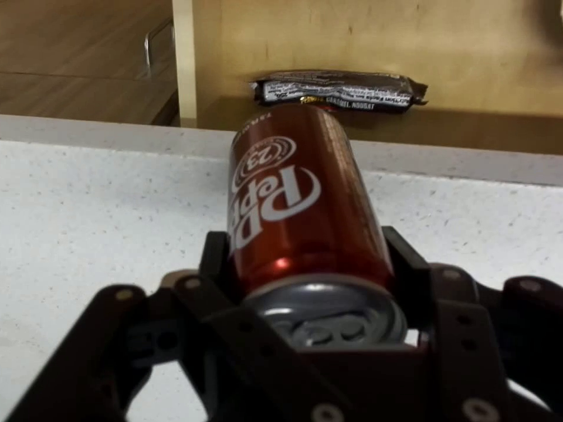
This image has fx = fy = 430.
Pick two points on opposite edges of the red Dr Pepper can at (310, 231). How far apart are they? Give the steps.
True span ≈ 5.0 cm
Edges: (230, 253), (373, 214)
Apparent span = √((373 − 230)² + (253 − 214)²) = 148 px
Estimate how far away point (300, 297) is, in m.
0.122
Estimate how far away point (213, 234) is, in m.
0.162
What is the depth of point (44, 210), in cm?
29.3
